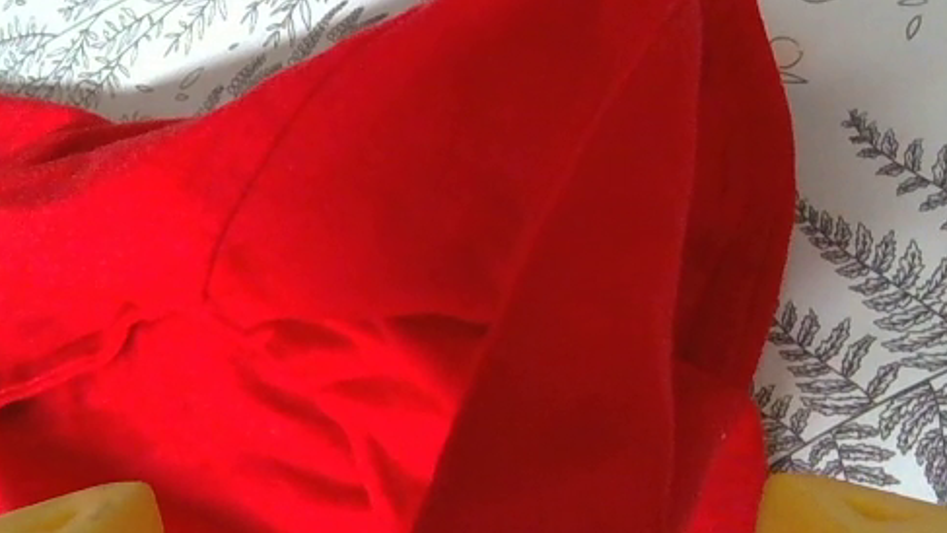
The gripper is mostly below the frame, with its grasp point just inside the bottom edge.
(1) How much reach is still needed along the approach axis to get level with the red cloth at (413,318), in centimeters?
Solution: about 7.0 cm
